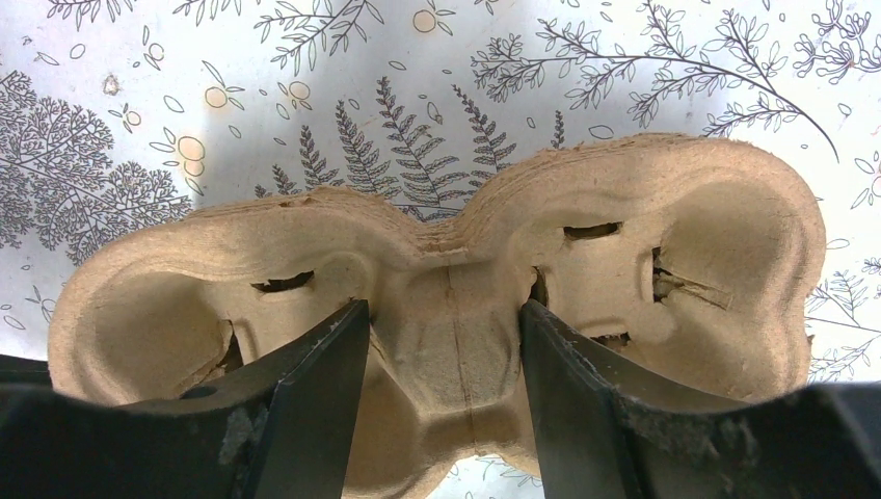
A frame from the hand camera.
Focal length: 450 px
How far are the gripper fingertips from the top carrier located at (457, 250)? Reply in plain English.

The distance from the fingertips to the top carrier located at (457, 250) is 2.9cm.

